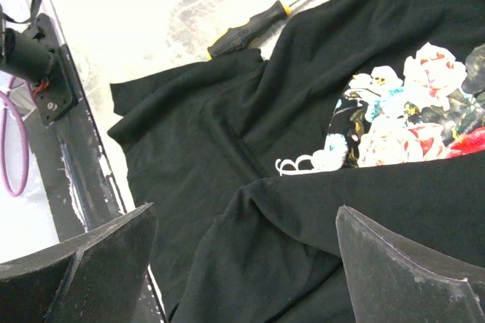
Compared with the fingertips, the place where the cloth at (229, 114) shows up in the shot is higher.
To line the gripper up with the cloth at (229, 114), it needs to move 0.025 metres to the left.
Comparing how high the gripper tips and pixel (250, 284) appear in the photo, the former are higher.
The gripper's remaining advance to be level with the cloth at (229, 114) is 0.188 metres.
